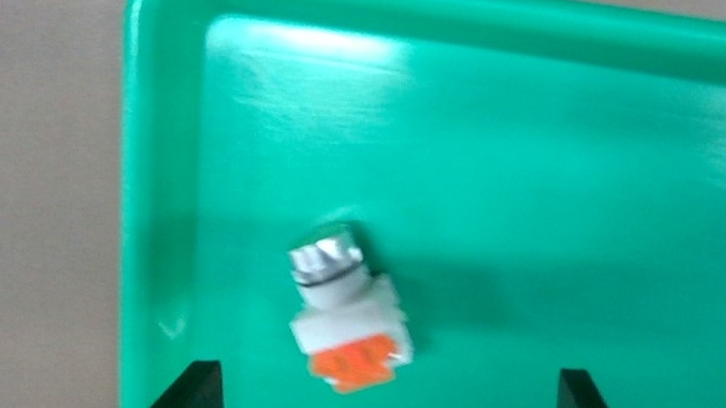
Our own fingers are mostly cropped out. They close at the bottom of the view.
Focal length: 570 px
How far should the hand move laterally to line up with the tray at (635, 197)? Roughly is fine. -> 10 centimeters to the right
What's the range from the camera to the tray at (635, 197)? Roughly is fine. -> 23 centimeters
